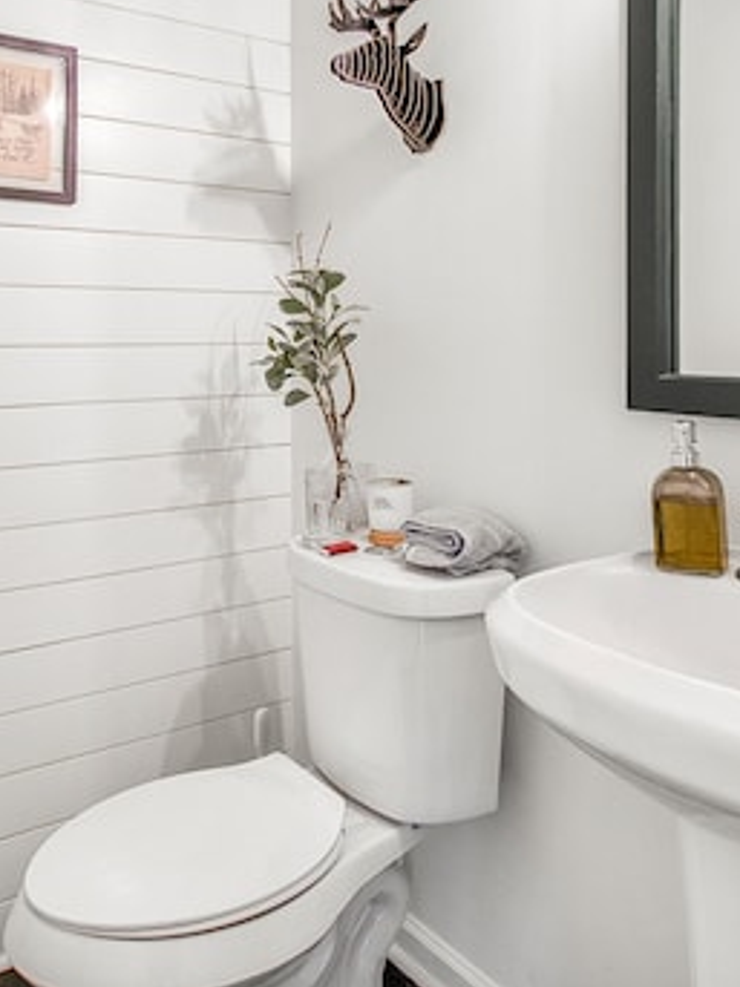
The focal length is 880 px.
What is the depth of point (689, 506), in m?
1.130
